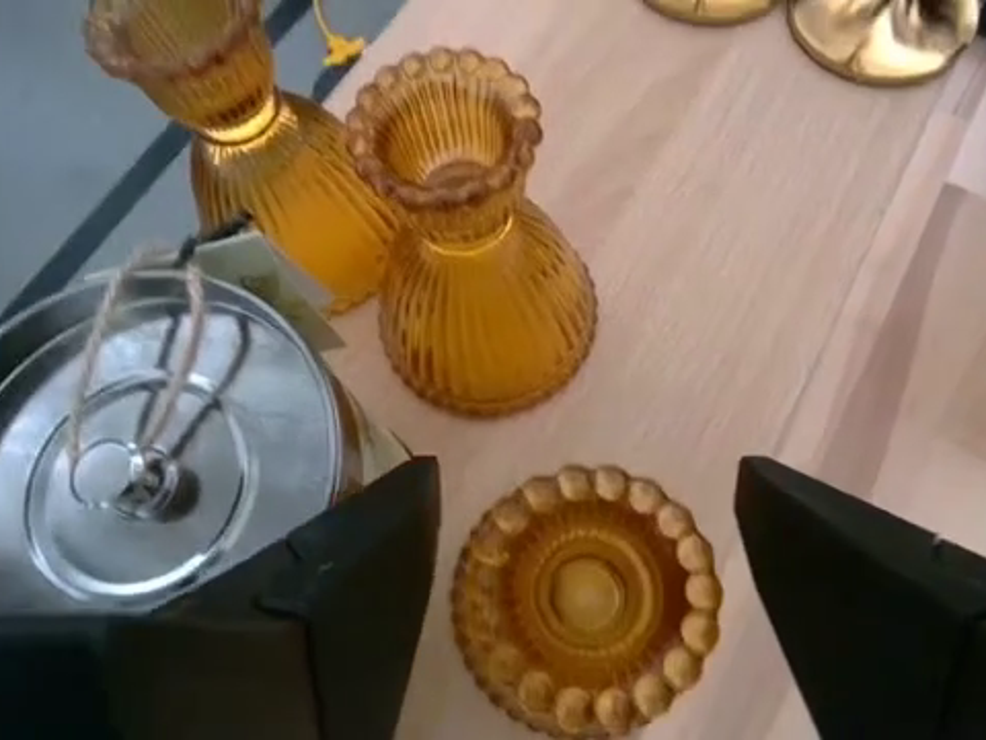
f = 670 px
The amber bell-shaped candle stick holder at x=489, y=297 is located 8.1cm from the end effector's fingertips.
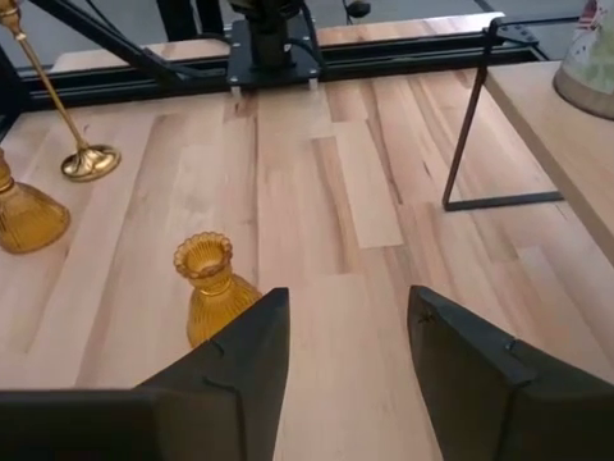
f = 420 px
The amber bell-shaped holder at x=223, y=296 is located 19.1cm from the end effector's fingertips.
